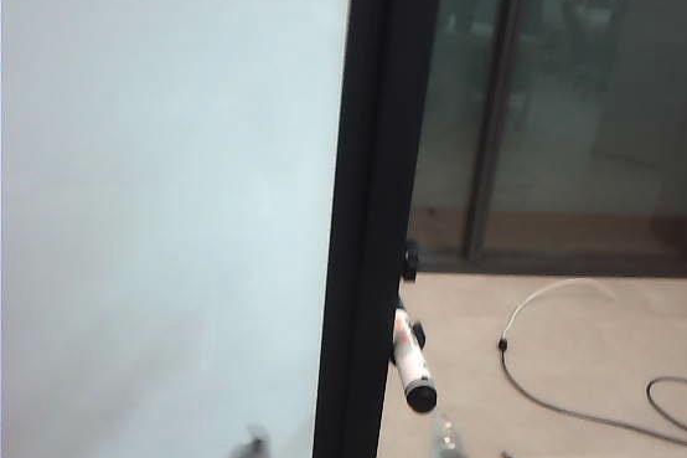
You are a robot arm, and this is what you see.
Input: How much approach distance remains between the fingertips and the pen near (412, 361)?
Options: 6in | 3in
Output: 6in
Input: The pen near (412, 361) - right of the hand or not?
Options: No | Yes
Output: Yes
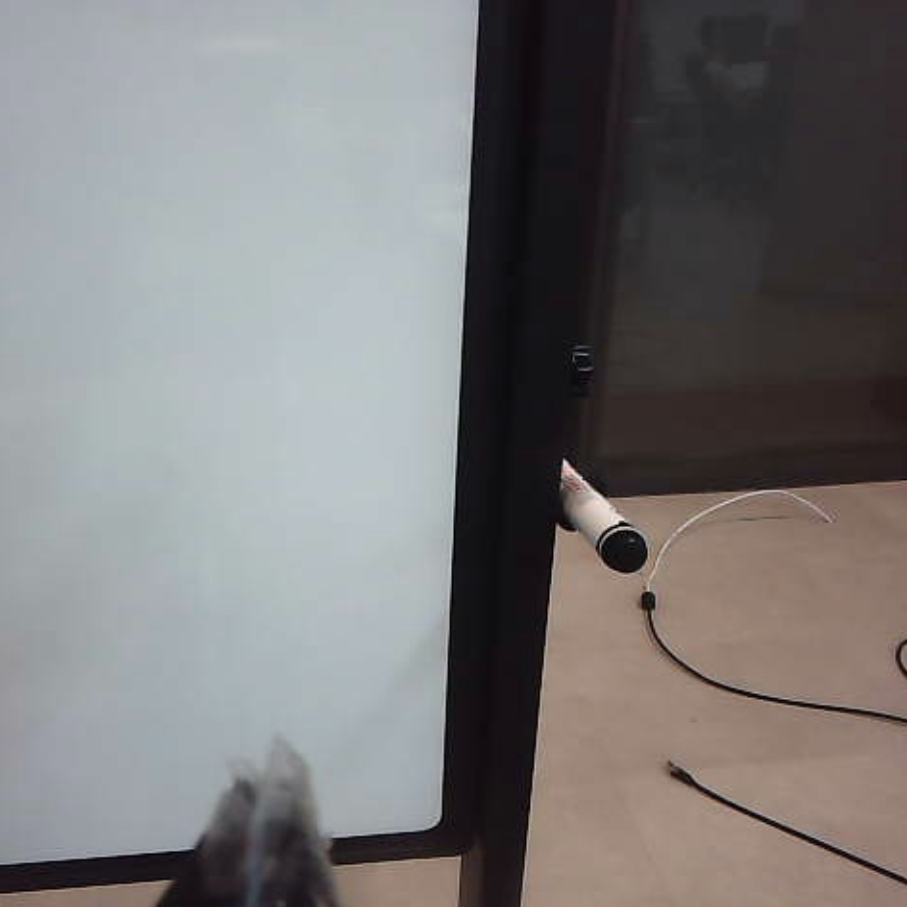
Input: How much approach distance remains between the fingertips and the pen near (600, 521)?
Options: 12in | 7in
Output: 7in
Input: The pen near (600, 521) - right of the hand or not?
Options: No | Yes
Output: Yes
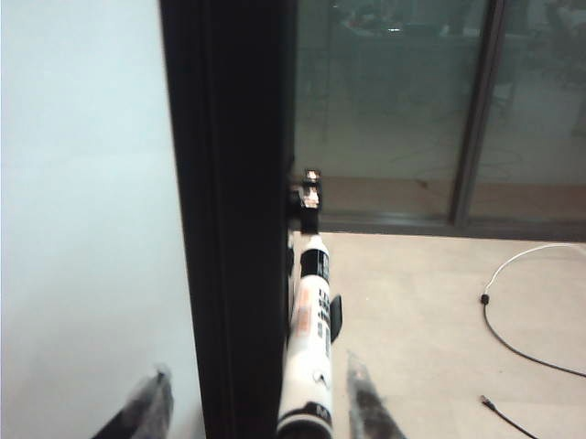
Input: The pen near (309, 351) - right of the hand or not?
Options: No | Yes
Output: Yes
